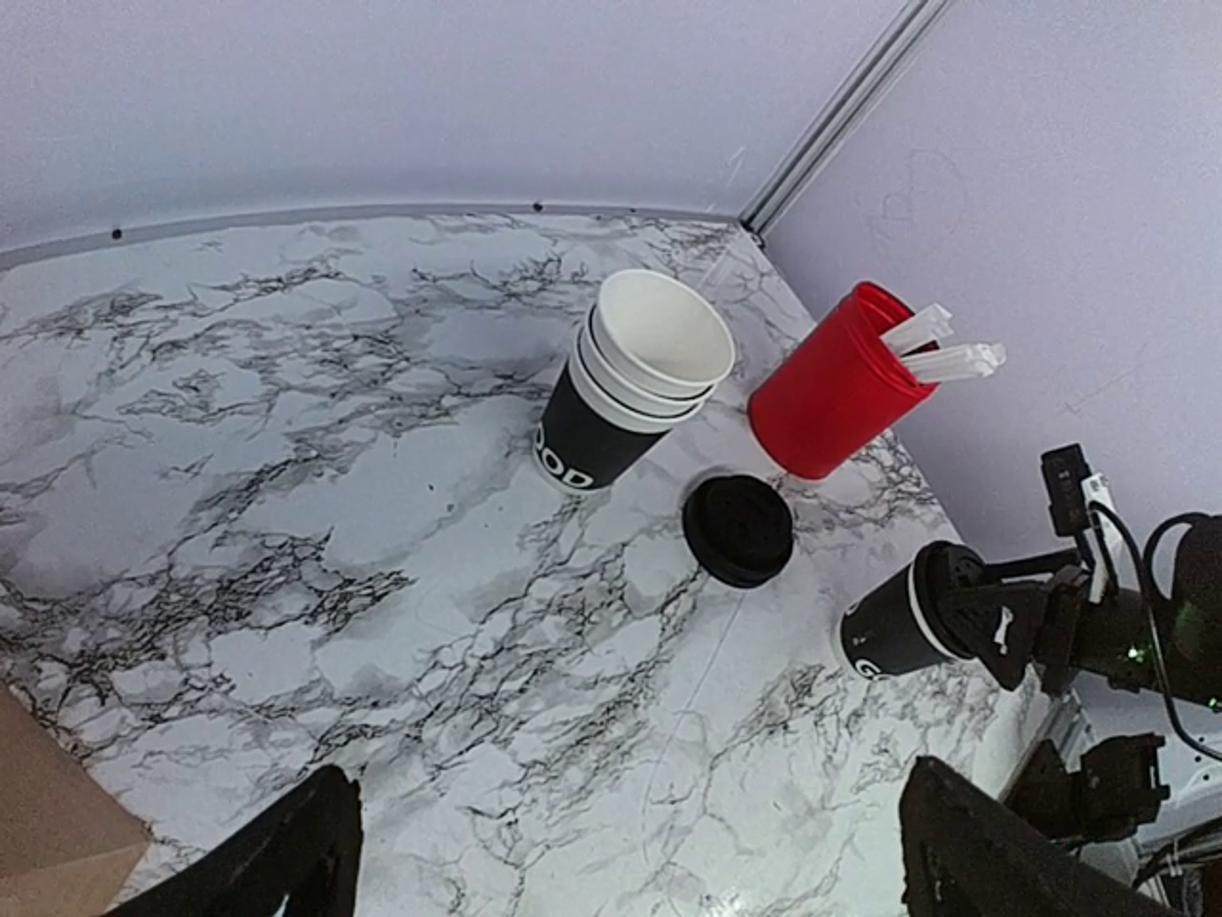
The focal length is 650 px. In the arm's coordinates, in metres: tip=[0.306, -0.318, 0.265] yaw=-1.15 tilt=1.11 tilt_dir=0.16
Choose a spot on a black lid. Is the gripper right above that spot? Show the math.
Black lid: pixel (736, 520)
Going straight down, the gripper lands at: (399, 835)
Offset right in the picture ≈ 0.206 m
Offset up in the picture ≈ 0.227 m
Picture right, in the arm's axes = (cos(yaw), sin(yaw)) = (cos(-1.15), sin(-1.15)) = (0.408, -0.913)
Picture up, in the arm's axes = (-sin(yaw), cos(yaw)) = (0.913, 0.408)
Move = offset right × picture right + offset up × picture up = 0.206 × (0.408, -0.913) + 0.227 × (0.913, 0.408) = (0.291, -0.095) m
Target = tip + move = (0.306, -0.318) + (0.291, -0.095) = (0.597, -0.413) m
Distance to move = √(0.291² + (-0.095)²) = 0.306 m
Lined up (within 0.02 m)? 0.306 ≥ 0.02, so no
